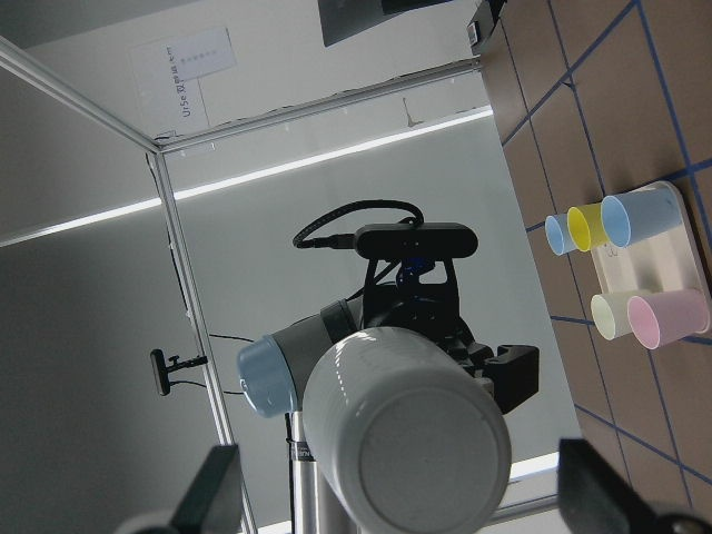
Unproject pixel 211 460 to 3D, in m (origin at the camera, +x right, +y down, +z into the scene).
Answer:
(-0.038, 0.050, 0.135)

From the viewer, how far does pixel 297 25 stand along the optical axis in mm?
2635

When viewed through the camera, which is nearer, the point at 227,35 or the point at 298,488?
the point at 298,488

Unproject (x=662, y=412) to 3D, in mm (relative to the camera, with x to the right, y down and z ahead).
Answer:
(533, 254, 903)

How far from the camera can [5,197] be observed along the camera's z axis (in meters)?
2.541

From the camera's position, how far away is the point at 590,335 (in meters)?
1.131

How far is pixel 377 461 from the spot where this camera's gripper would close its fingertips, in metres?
0.038

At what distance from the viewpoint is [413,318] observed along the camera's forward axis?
1.167ft

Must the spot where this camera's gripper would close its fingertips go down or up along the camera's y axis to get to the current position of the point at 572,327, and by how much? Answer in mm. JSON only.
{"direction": "down", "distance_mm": 86}

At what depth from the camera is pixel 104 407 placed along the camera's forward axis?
8.172 ft

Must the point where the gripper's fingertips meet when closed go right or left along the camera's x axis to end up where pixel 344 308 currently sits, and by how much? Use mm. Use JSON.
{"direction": "left", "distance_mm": 25}

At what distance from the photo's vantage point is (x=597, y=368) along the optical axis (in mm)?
1138

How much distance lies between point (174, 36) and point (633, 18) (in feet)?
8.254

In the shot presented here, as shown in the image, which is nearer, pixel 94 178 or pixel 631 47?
pixel 631 47

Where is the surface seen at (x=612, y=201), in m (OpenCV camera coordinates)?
(0.362, -0.093, 0.736)

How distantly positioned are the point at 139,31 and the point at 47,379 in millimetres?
1816

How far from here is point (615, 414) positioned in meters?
1.107

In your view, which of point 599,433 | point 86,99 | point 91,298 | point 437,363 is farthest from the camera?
point 91,298

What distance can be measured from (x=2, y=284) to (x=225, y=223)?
114.3 centimetres

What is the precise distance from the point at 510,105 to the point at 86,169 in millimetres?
2126

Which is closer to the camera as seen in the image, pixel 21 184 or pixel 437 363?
pixel 437 363

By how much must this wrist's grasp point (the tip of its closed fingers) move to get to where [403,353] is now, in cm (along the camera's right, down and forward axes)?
(0.8, -2.0, 6.9)

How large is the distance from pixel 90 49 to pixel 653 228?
113.37 inches

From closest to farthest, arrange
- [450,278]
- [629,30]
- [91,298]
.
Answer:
[450,278] < [629,30] < [91,298]

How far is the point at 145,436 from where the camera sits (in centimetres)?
247.7

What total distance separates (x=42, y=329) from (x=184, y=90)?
4.531ft

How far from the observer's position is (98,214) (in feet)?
8.252
